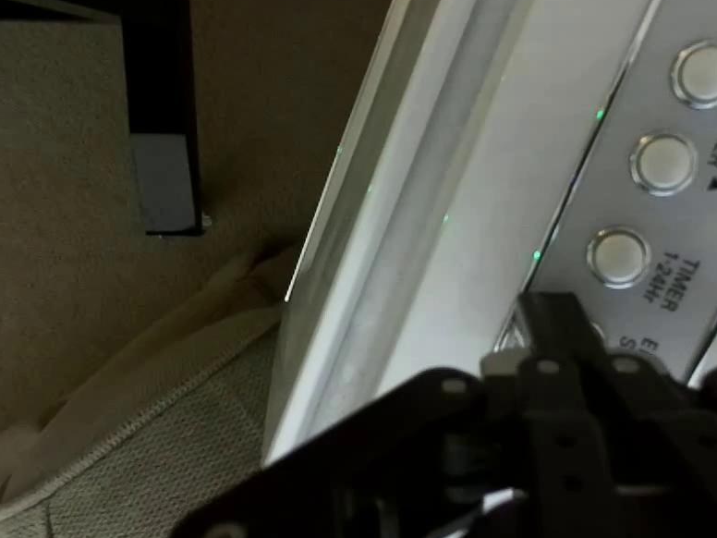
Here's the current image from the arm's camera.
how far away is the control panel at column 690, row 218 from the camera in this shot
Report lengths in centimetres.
Around 15.8 centimetres

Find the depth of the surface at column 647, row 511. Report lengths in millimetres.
Around 89 millimetres

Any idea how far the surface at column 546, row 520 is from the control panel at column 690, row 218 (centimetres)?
Around 10.8 centimetres

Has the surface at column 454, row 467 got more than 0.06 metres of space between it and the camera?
Yes

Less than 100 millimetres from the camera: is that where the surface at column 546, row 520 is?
Yes

